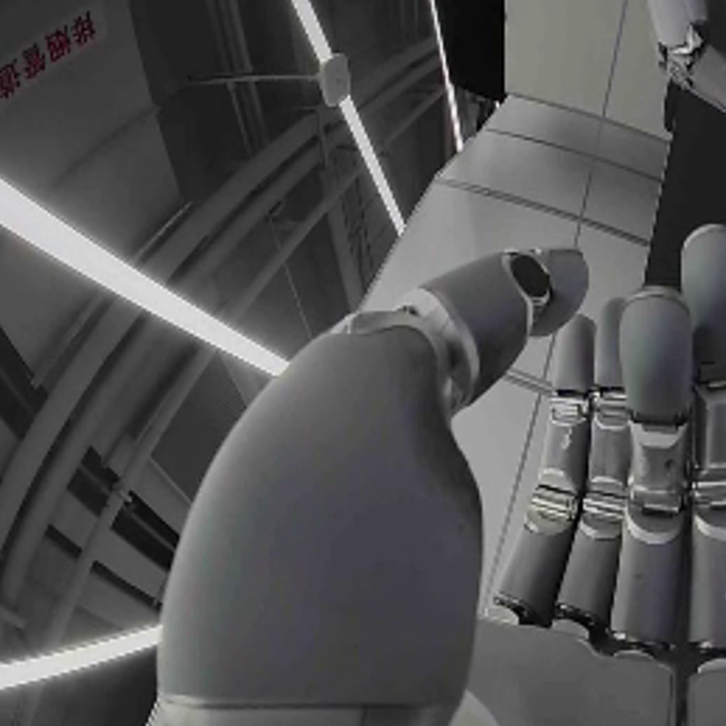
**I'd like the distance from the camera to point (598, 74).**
About 157.8 centimeters.

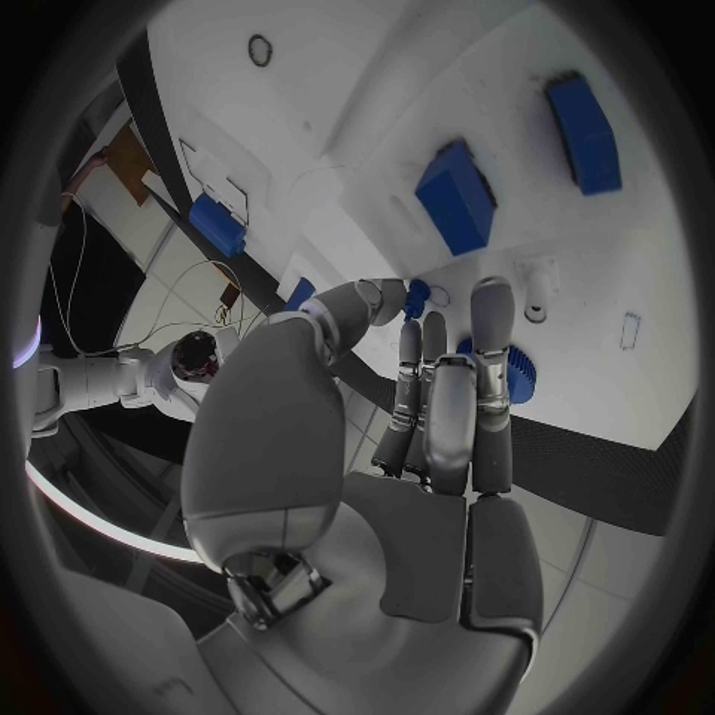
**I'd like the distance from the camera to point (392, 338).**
About 20.7 centimeters.

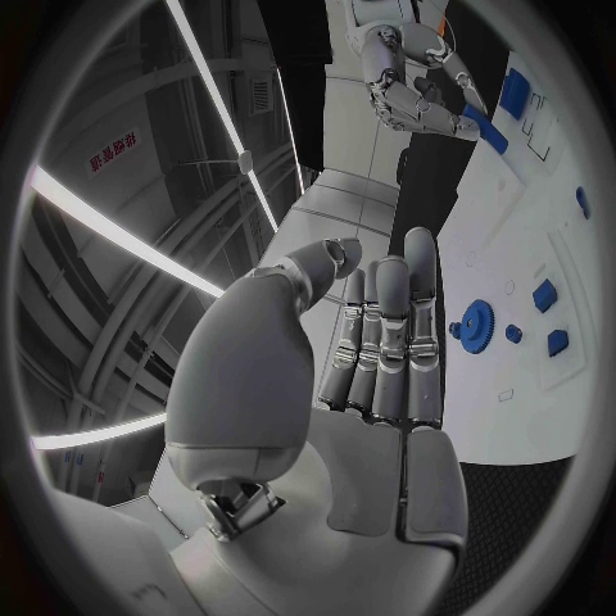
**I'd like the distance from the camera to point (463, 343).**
About 19.5 centimeters.

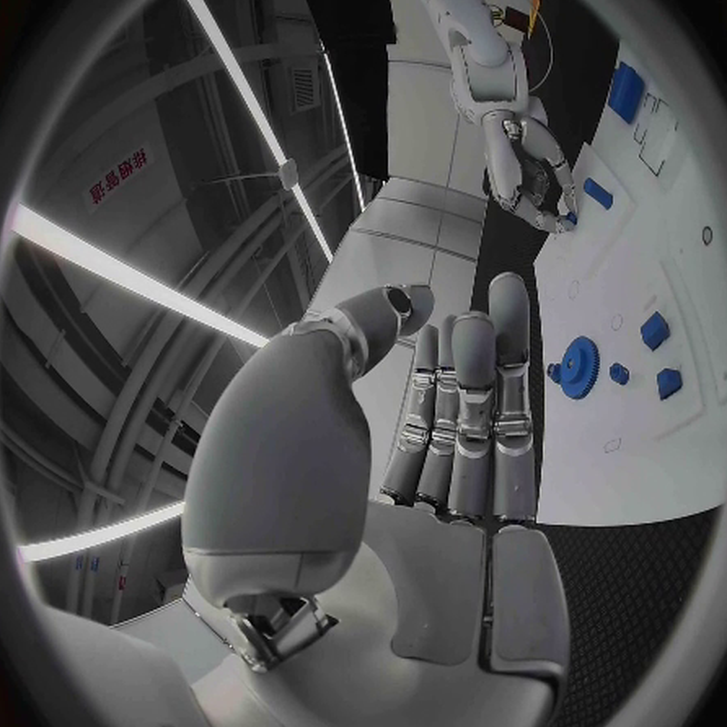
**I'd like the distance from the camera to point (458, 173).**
About 168.9 centimeters.

